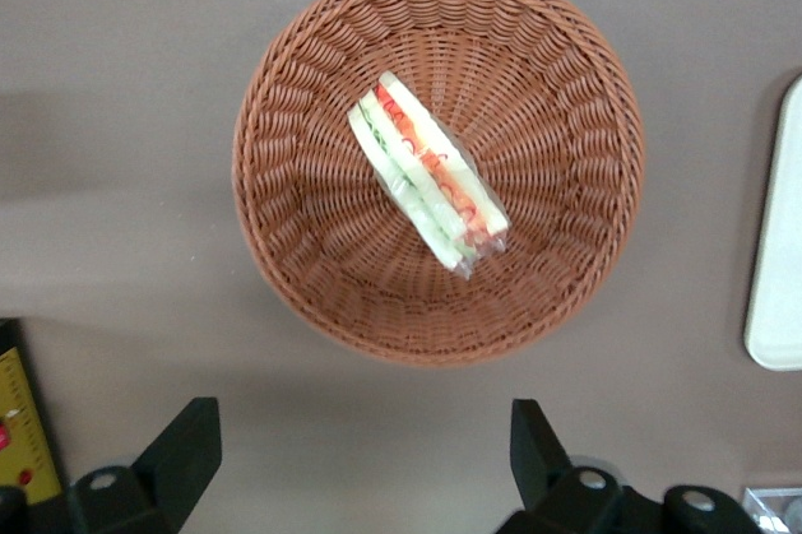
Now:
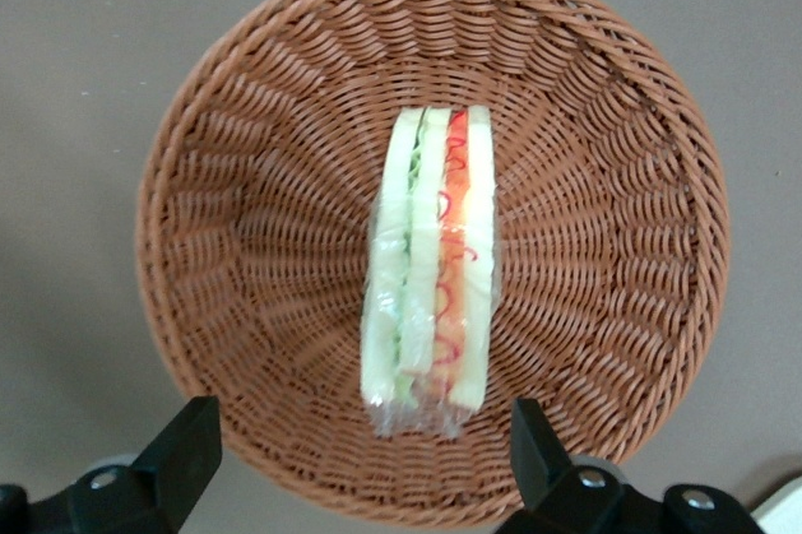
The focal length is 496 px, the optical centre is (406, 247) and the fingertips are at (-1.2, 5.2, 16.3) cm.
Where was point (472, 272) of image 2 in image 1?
[450, 164]
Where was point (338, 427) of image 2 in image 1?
[429, 316]
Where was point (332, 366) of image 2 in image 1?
[404, 280]
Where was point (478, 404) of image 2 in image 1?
[506, 225]
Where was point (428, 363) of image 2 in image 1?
[464, 226]
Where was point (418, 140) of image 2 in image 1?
[370, 123]
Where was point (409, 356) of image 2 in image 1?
[452, 230]
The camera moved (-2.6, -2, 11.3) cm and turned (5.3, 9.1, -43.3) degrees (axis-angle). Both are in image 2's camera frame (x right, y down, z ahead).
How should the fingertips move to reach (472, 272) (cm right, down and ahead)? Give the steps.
Match in image 1: (450, 164)
Lens distortion: small
Without the rotation = (450, 164) rotated by (-5.3, -9.1, 43.3) degrees = (406, 231)
Parallax in x = 406 − 472 = -66 px
Pixels from centre = 406 − 406 = 0 px
Depth = (focal length × move right − pixels from centre × move ahead) ÷ parallax = (496 × (-2.6) − 0 × 11.3) ÷ (-66) = (-1289.6 − 0) ÷ (-66) = -1289.6 ÷ (-66) = 19.5 cm
Right of the camera = (x − centre x) × depth ÷ focal length = (472 − 406) × 19.5 ÷ 496 = 2.6 cm
Down from the camera = (y − centre y) × depth ÷ focal length = (272 − 247) × 19.5 ÷ 496 = 1.0 cm
From the fingertips = (right, down, depth) − fingertips = (2.6, 1.0, 19.5) − (-1.2, 5.2, 16.3) = (3.8, -4.2, 3.2) cm
If I closed now, would that point be between the fingertips? no
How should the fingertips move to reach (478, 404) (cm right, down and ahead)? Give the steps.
Match in image 1: (506, 225)
Lens distortion: small
Without the rotation = (506, 225) rotated by (-5.3, -9.1, 43.3) degrees = (405, 312)
Parallax in y = 312 − 404 = -92 px
Pixels from centre = 312 − 247 = 65 px
Depth = (focal length × move down − pixels from centre × move ahead) ÷ parallax = (496 × (-2) − 65 × 11.3) ÷ (-92) = (-992 − 734.5) ÷ (-92) = -1726.5 ÷ (-92) = 18.8 cm
Right of the camera = (x − centre x) × depth ÷ focal length = (478 − 406) × 18.8 ÷ 496 = 2.7 cm
Down from the camera = (y − centre y) × depth ÷ focal length = (404 − 247) × 18.8 ÷ 496 = 6.0 cm
From the fingertips = (right, down, depth) − fingertips = (2.7, 6.0, 18.8) − (-1.2, 5.2, 16.3) = (3.9, 0.8, 2.5) cm
If I closed now, would that point be between the fingertips? no
